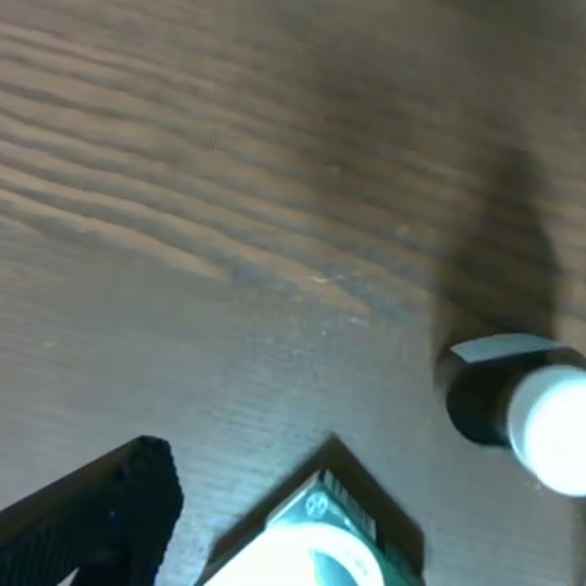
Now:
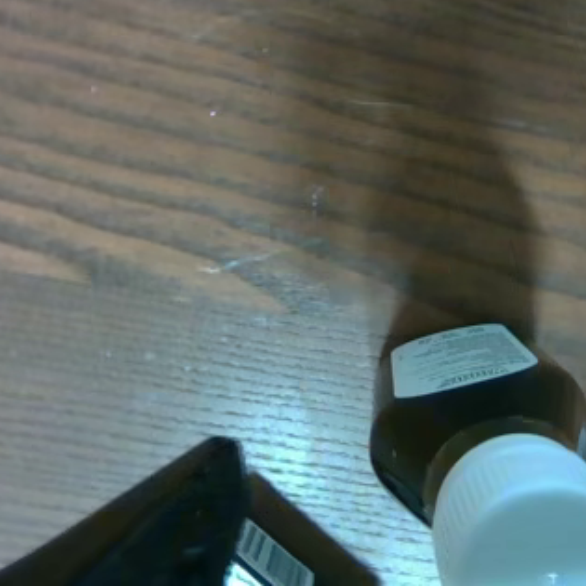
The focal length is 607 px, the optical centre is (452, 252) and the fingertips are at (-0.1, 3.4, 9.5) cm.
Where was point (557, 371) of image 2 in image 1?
[576, 352]
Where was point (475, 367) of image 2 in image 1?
[521, 346]
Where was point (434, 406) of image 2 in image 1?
[494, 365]
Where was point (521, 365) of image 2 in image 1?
[552, 346]
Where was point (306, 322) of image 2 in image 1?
[386, 324]
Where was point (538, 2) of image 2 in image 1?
[566, 107]
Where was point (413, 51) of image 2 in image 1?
[478, 134]
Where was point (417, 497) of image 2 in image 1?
[483, 420]
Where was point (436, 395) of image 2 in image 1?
[495, 359]
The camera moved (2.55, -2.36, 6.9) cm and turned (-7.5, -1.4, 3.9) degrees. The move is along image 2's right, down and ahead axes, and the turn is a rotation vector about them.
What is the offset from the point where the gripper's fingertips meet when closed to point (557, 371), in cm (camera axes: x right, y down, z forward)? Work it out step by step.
Same point in image 1: (576, 352)
Lens distortion: small
With the camera's turn undone = (576, 352) rotated by (7.5, 1.4, -3.9) degrees = (594, 263)
Disparity in y = 263 - 371 = -108 px
Pixels from centre = 263 - 252 = 11 px
Depth = (focal length * move down - pixels from centre * move ahead) / disparity = (607 * (-2.36) - 11 * 6.9) / (-108) = (-1432.52 - 75.9) / (-108) = -1508.42 / (-108) = 14.0 cm
Right of the camera = (x - centre x) * depth / focal length = (557 - 452) * 14.0 / 607 = 2.4 cm
Down from the camera = (y - centre y) * depth / focal length = (371 - 252) * 14.0 / 607 = 2.7 cm
Offset = (right, down, depth) - fingertips = (2.4, 2.7, 14.0) - (-0.1, 3.4, 9.5) = (2.5, -0.7, 4.5) cm
If I closed now, would that point be between the fingertips? no
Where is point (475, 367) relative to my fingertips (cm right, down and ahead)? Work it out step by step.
Same point in image 1: (521, 346)
Lens distortion: small
With the camera's turn undone = (521, 346) rotated by (7.5, 1.4, -3.9) degrees = (539, 261)
Disparity in y = 261 - 367 = -106 px
Pixels from centre = 261 - 252 = 9 px
Depth = (focal length * move down - pixels from centre * move ahead) / disparity = (607 * (-2.36) - 9 * 6.9) / (-106) = (-1432.52 - 62.1) / (-106) = -1494.62 / (-106) = 14.1 cm
Right of the camera = (x - centre x) * depth / focal length = (475 - 452) * 14.1 / 607 = 0.5 cm
Down from the camera = (y - centre y) * depth / focal length = (367 - 252) * 14.1 / 607 = 2.7 cm
Offset = (right, down, depth) - fingertips = (0.5, 2.7, 14.1) - (-0.1, 3.4, 9.5) = (0.6, -0.7, 4.6) cm
If I closed now, would that point be between the fingertips? no
